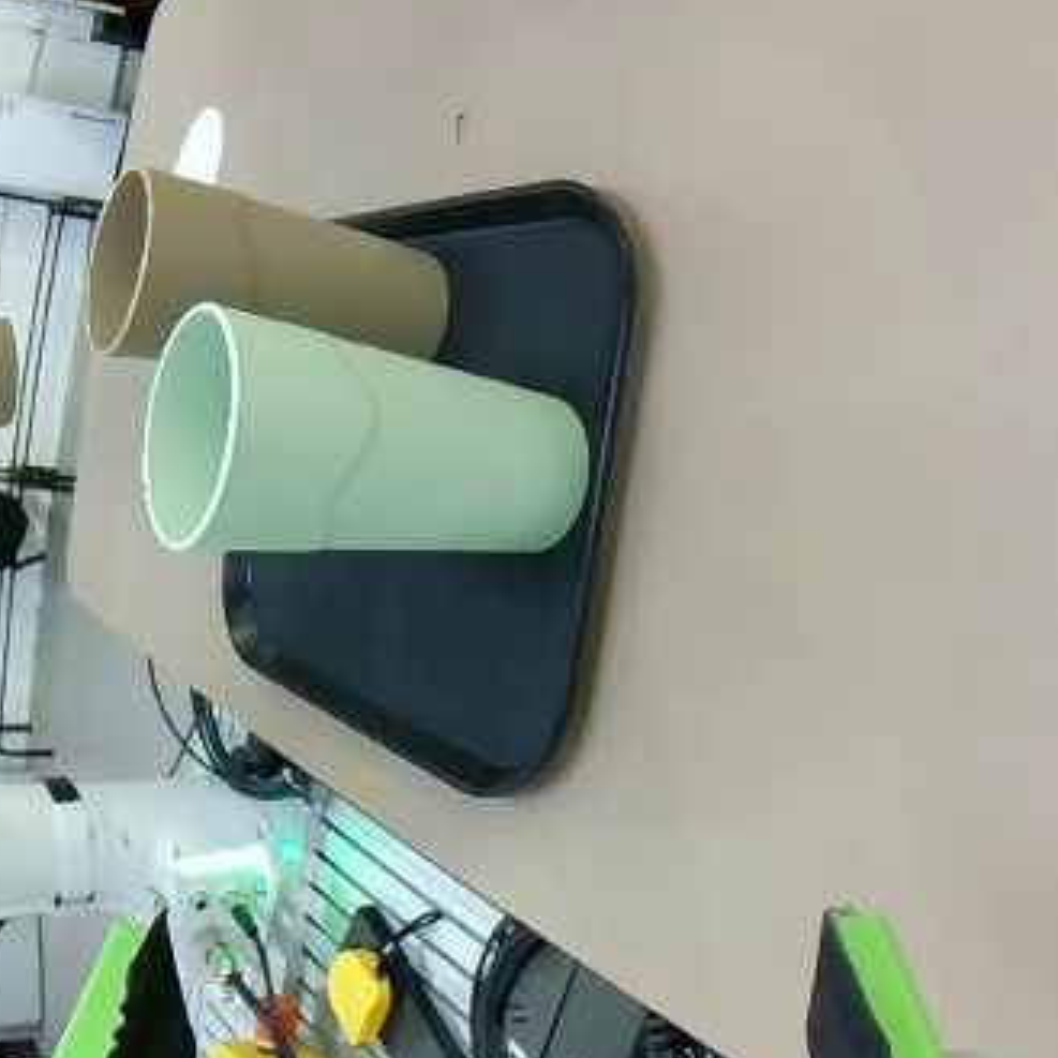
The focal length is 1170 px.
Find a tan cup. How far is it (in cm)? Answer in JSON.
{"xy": [181, 242], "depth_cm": 45.9}
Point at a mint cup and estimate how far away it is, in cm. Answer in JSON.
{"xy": [294, 438], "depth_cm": 37.7}
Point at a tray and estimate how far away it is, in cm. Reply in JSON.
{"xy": [445, 654], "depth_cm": 54.5}
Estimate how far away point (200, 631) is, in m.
0.79
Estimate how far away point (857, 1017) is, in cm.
11.7
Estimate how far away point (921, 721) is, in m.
0.34
